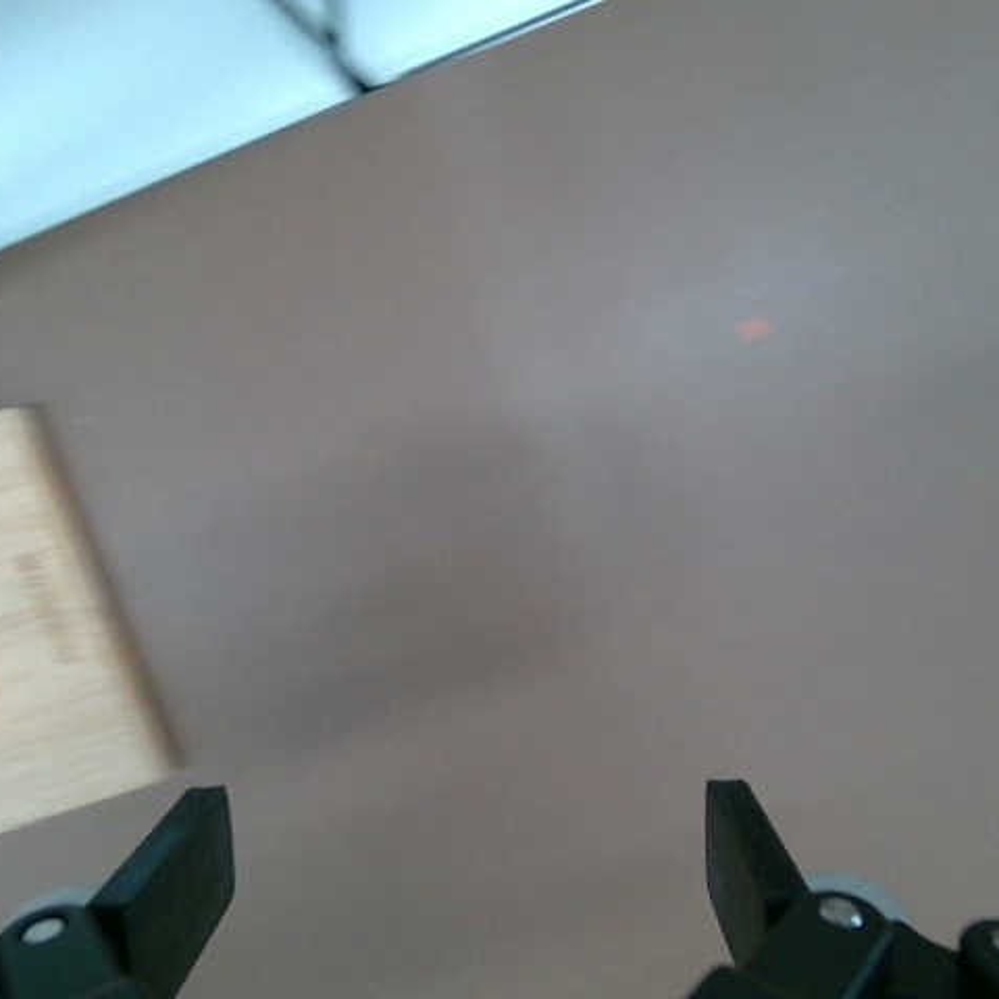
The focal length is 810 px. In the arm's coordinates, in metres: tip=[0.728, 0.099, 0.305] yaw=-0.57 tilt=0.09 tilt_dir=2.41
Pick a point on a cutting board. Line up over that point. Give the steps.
Cutting board: pixel (67, 733)
Where the gripper would land: (547, 552)
Offset right in the picture ≈ -0.295 m
Offset up in the picture ≈ -0.111 m
Picture right, in the arm's axes = (cos(yaw), sin(yaw)) = (cos(-0.57), sin(-0.57)) = (0.842, -0.540)
Picture up, in the arm's axes = (-sin(yaw), cos(yaw)) = (0.540, 0.842)
Move = offset right · picture right + offset up · picture up = -0.295 · (0.842, -0.540) + (-0.111) · (0.540, 0.842) = (-0.308, 0.066) m
Target = tip + move = (0.728, 0.099) + (-0.308, 0.066) = (0.420, 0.165) m
Distance to move = √((-0.308)² + 0.066²) = 0.315 m
Lined up already (within 0.02 m)? 0.315 ≥ 0.02, so no
